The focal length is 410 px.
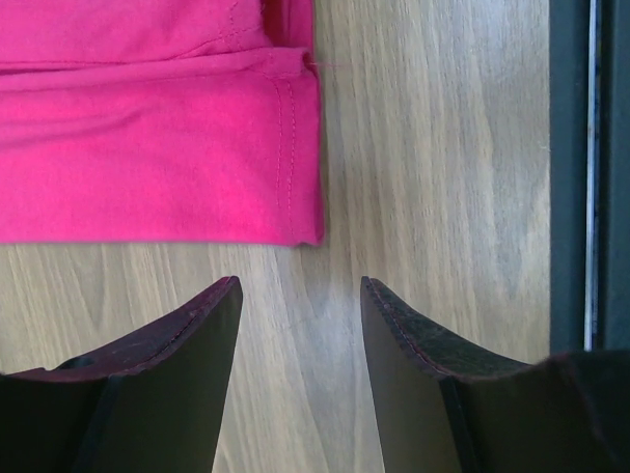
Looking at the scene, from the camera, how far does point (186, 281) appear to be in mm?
224

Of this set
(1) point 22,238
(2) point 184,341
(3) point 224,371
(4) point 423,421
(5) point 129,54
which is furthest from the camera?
(1) point 22,238

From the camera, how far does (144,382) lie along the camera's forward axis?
6.6 cm

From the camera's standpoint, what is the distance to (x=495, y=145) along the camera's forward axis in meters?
0.180

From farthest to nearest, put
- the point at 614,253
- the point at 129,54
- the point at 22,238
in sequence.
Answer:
the point at 22,238 → the point at 129,54 → the point at 614,253

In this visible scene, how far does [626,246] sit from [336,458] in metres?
0.179

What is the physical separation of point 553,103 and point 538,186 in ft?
0.117

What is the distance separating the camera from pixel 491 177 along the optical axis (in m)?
0.183

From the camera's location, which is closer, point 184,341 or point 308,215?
point 184,341

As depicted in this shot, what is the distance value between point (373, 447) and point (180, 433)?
165 mm

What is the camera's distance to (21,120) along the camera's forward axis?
21.3 cm

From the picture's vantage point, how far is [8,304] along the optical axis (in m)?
0.252

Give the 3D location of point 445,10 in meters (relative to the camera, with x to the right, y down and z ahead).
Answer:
(0.057, -0.098, 0.175)

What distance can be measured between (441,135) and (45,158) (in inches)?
8.21

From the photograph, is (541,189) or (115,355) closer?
(115,355)

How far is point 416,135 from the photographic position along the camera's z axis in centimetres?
18.6

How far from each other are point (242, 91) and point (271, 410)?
17.0 cm

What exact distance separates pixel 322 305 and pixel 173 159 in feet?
0.349

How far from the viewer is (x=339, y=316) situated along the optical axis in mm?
209

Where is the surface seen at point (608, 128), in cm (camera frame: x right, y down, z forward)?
(12.4, -4.6, 17.0)

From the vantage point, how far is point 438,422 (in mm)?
57

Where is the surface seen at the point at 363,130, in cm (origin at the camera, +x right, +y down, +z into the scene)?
(2.3, -5.0, 19.1)

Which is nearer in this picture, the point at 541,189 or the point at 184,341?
the point at 184,341
